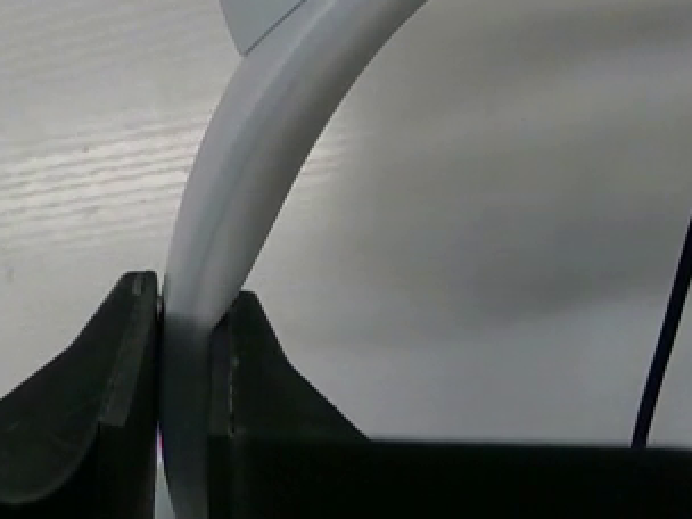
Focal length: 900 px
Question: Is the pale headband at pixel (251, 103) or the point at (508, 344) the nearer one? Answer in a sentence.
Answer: Of the two, the pale headband at pixel (251, 103) and the point at (508, 344), the one nearest the camera is the pale headband at pixel (251, 103).

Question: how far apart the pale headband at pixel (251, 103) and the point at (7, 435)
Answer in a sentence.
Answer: The straight-line distance between the pale headband at pixel (251, 103) and the point at (7, 435) is 5.3 cm.

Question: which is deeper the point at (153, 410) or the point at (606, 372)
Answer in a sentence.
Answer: Seen from the camera, of the point at (153, 410) and the point at (606, 372) the further one is the point at (606, 372).

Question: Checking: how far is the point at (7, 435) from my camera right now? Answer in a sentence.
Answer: The range from the camera to the point at (7, 435) is 8.1 cm.

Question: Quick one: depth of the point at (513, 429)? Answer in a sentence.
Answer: The point at (513, 429) is at a depth of 33.0 cm.

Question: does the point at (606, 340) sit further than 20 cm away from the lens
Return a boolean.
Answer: True

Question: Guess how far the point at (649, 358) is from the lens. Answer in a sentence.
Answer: The z-distance from the camera to the point at (649, 358) is 32.6 cm.

